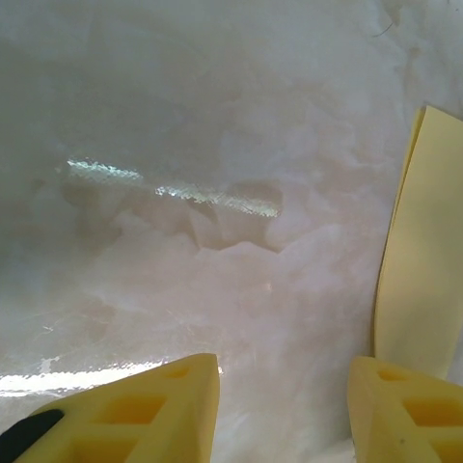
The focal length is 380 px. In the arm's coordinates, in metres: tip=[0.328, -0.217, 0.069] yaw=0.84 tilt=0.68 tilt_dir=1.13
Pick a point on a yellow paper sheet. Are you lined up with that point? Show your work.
Yellow paper sheet: at (455, 166)
Going straight down, the gripper lands at: (190, 297)
Offset right in the image: about 0.156 m
Offset up in the image: about 0.038 m
Image right, in the arm's axes = (cos(yaw), sin(yaw)) = (cos(0.84), sin(0.84)) = (0.667, 0.745)
Image up, in the arm's axes = (-sin(yaw), cos(yaw)) = (-0.745, 0.667)
Move = offset right * image right + offset up * image up = 0.156 * (0.667, 0.745) + 0.038 * (-0.745, 0.667) = (0.076, 0.142) m
New position = tip + move = (0.328, -0.217) + (0.076, 0.142) = (0.404, -0.075) m
Distance to move = sqrt(0.076^2 + 0.142^2) = 0.161 m
Lined up (within 0.02 m)? 0.161 >= 0.02, so no
